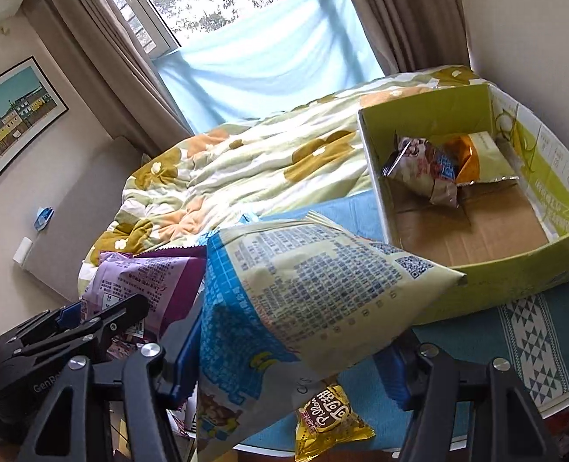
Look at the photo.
Please report the distance between the lens and pixel (366, 441). I need it in centimeters. 20.2
Please report the distance between the lens and pixel (288, 54). I need it in centimeters. 129.1
Please report the distance between the lens and pixel (407, 101). I need it in centimeters. 35.4
Please report the distance between the lens and pixel (149, 140). I need it in centimeters. 150.7
